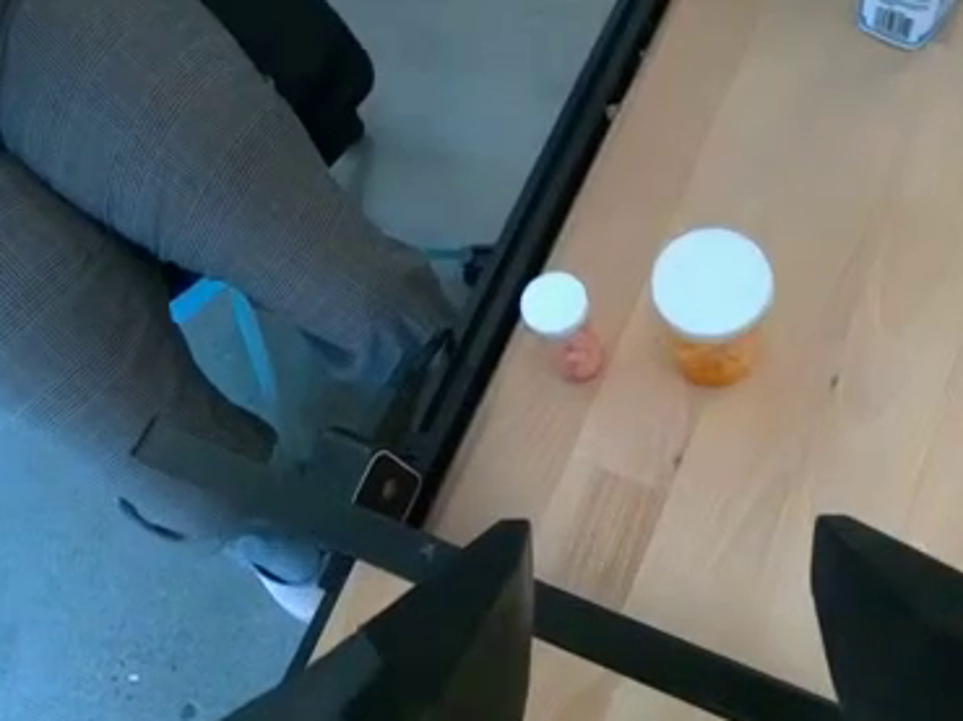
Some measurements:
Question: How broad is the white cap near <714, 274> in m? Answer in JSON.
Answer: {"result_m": 0.044}

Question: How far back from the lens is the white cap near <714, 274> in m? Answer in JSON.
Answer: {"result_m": 0.318}

